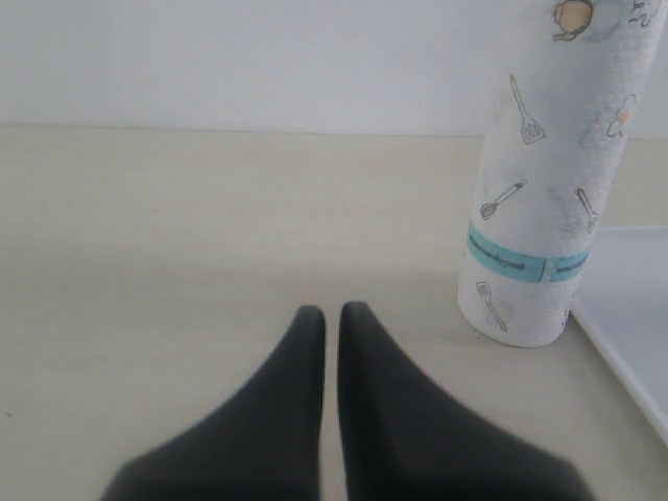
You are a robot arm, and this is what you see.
Could you estimate how far the paper towel roll seen at (543, 187) is from the camera? 30.0 centimetres
how far the spot at (48, 219) from the paper towel roll seen at (543, 187) 41.9 centimetres
Let me know the depth of the white tray seen at (626, 312). 38.6 centimetres
How much distance separates the camera from the pale beige worktop seen at (158, 261)? 42.4 centimetres
distance camera the spot at (358, 193) 53.3 centimetres
the depth at the spot at (62, 42)? 60.3 centimetres
How far away does the spot at (126, 170) sit from the point where this was shot? 55.9 centimetres
